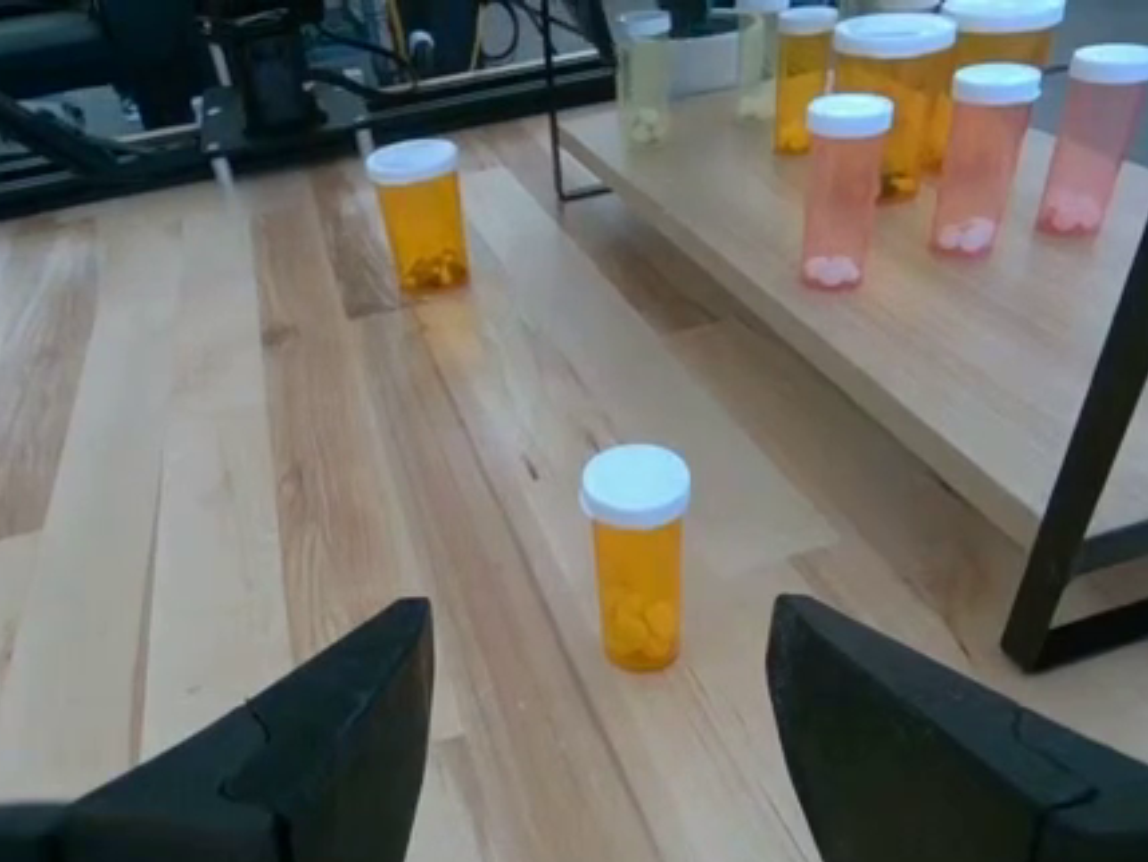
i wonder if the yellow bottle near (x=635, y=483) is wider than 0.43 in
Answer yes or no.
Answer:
Yes.
